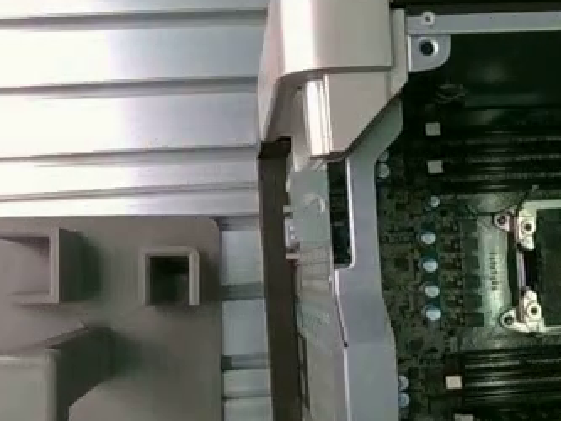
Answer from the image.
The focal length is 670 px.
**Question:** How much further from the camera does point (x=135, y=233) appear to be than point (x=282, y=110)?
**Answer:** 103 millimeters

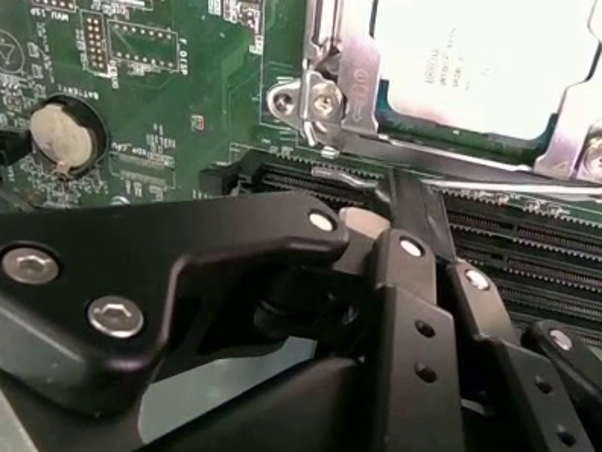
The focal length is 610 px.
**Question:** How much further from the camera does point (x=53, y=169) appear to be than point (x=382, y=265)?
**Answer:** 85 millimeters

